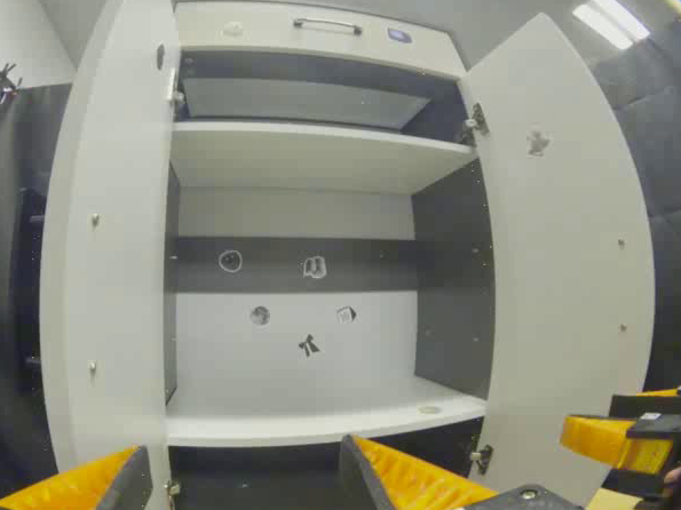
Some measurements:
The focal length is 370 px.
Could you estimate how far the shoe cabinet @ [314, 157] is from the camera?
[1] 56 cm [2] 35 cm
[1]
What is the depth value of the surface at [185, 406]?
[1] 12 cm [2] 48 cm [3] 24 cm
[2]
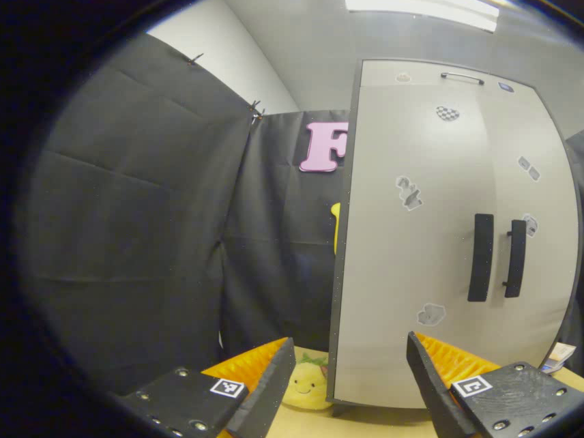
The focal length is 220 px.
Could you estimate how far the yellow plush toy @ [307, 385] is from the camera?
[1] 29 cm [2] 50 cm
[2]
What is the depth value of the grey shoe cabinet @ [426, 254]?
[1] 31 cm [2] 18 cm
[1]
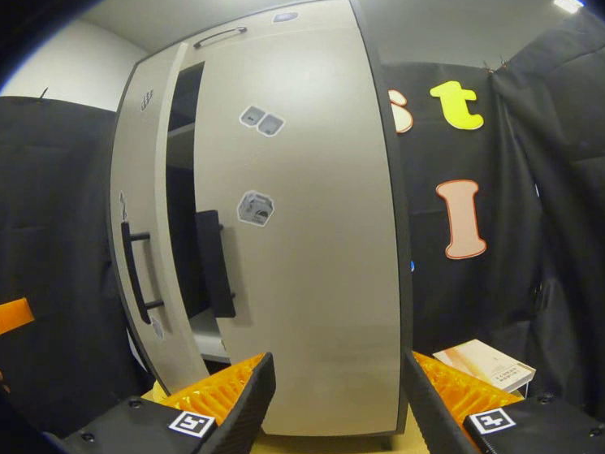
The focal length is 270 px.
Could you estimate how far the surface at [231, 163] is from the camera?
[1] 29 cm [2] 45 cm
[1]
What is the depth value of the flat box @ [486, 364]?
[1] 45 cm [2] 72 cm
[1]
